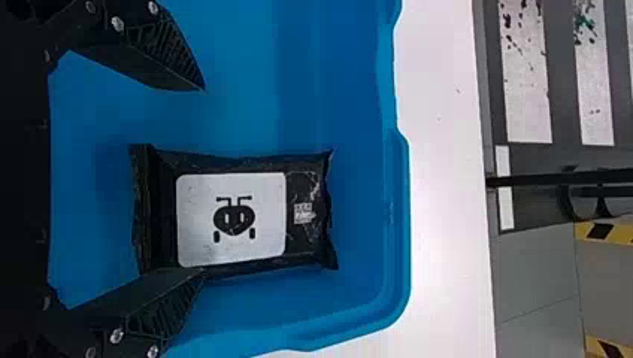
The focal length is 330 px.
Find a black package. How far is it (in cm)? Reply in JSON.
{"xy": [230, 258], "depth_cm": 20.0}
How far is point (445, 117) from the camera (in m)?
0.336
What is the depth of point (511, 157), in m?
1.653
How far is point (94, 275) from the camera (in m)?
0.189
